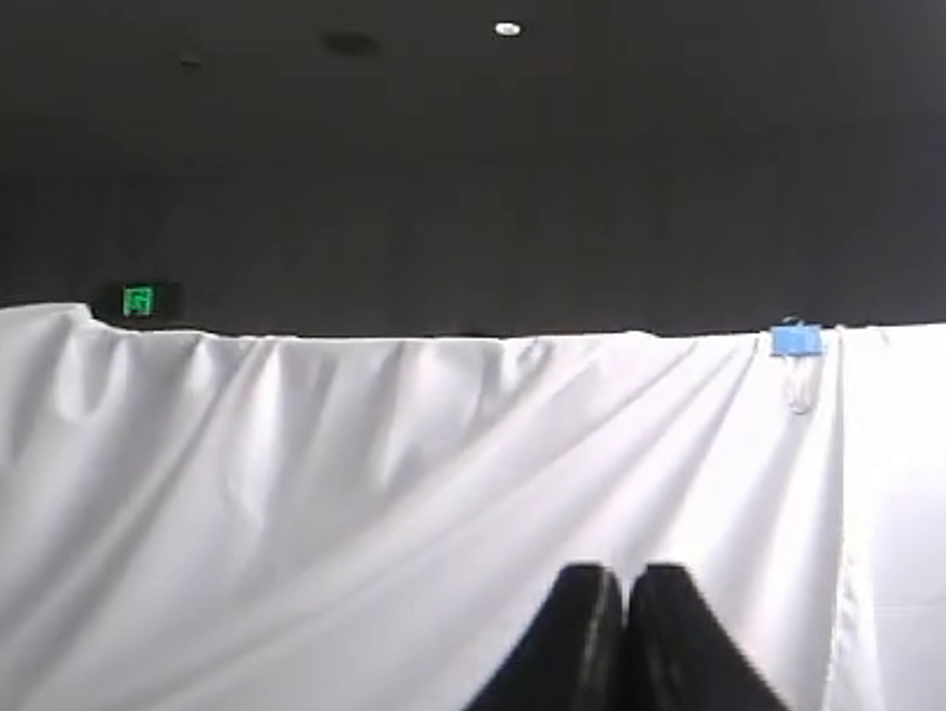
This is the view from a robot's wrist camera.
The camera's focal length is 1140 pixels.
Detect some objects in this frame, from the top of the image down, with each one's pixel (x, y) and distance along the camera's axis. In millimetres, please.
- green exit sign: [133, 304], 4578 mm
- blue clip: [791, 336], 1171 mm

